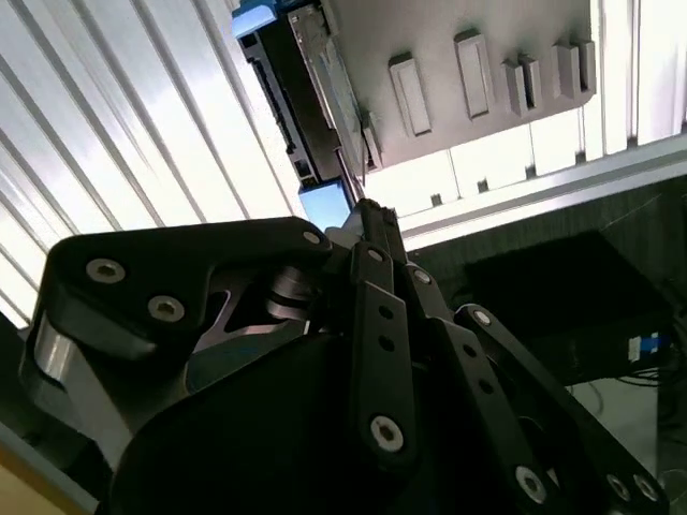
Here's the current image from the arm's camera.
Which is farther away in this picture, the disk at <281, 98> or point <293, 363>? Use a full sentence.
Seen from the camera, of the disk at <281, 98> and point <293, 363> the further one is the disk at <281, 98>.
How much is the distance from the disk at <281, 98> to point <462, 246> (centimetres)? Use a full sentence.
The disk at <281, 98> and point <462, 246> sit about 121.5 centimetres from each other.
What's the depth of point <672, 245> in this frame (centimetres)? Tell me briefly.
The camera is separated from point <672, 245> by 128.0 centimetres.
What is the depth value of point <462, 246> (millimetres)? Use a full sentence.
From where the picture was taken, point <462, 246> is about 1321 millimetres away.
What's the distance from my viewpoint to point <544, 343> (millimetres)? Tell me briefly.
The camera is separated from point <544, 343> by 1064 millimetres.
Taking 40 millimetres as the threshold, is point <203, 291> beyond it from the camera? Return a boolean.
true
